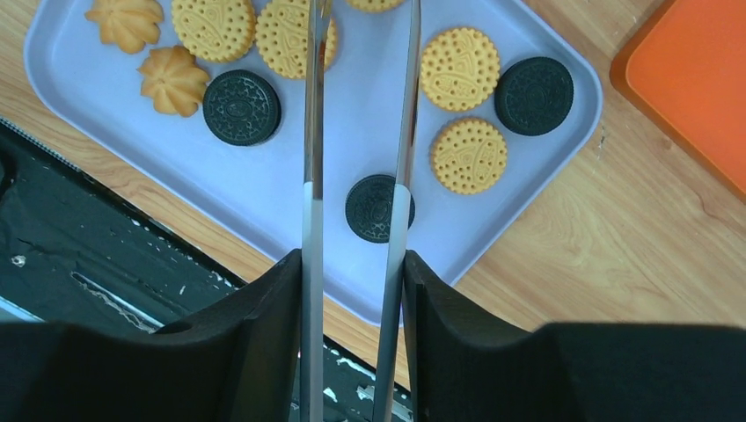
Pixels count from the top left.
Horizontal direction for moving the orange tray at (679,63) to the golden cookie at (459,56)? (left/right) Left.
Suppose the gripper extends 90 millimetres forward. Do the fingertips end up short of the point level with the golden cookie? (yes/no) Yes.
